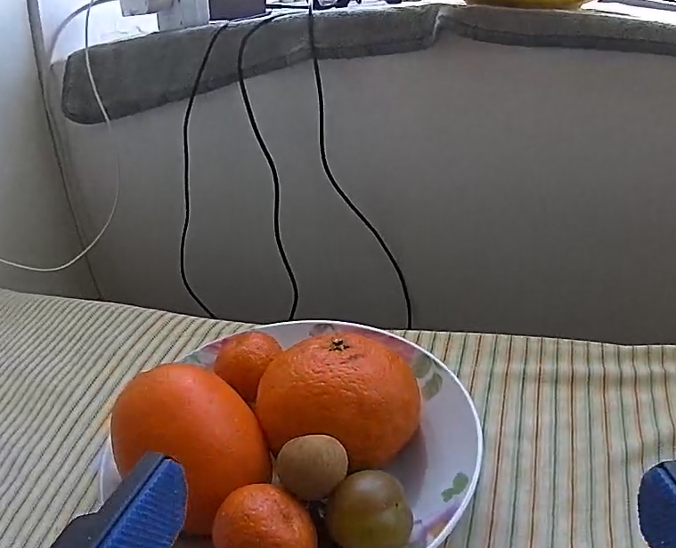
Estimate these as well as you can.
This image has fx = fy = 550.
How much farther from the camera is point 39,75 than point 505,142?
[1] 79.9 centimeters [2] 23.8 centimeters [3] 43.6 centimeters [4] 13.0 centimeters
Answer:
[4]
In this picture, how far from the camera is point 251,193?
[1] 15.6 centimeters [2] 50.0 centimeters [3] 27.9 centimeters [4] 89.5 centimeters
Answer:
[2]
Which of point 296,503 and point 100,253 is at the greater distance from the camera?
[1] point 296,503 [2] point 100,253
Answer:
[2]
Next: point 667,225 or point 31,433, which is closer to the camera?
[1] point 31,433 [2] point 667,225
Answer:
[1]
